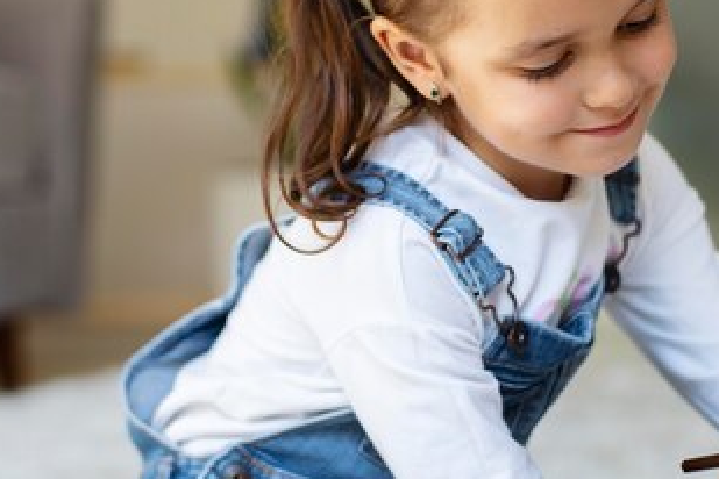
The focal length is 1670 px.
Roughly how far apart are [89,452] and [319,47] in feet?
3.67

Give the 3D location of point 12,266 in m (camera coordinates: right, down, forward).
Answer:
(-0.52, 0.04, 2.51)

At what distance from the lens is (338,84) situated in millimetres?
1007

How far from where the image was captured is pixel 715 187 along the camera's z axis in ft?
8.81

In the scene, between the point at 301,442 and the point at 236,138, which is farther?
the point at 236,138

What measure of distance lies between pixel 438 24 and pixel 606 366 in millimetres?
1538

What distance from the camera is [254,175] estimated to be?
297 cm

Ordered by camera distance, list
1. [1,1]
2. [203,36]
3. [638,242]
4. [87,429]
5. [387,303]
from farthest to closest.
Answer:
1. [203,36]
2. [1,1]
3. [87,429]
4. [638,242]
5. [387,303]

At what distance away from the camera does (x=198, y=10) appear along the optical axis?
3.51m

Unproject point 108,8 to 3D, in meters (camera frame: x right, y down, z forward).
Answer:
(-0.53, -0.49, 3.52)

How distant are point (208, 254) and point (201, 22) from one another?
1.63 feet

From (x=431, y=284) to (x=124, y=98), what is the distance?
8.89ft

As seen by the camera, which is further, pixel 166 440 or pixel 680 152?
pixel 680 152

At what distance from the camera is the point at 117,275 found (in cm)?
358

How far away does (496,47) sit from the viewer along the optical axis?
89cm

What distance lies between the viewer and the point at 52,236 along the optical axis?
2560 millimetres

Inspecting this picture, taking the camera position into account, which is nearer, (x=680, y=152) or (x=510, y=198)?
(x=510, y=198)

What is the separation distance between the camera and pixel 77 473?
6.26 ft

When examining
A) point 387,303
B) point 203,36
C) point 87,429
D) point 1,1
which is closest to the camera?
point 387,303

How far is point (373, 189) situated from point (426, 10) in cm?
11

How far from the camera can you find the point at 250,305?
1067mm

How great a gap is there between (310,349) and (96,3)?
1700 mm

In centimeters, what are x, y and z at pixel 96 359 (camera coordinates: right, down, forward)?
(-47, 22, 301)
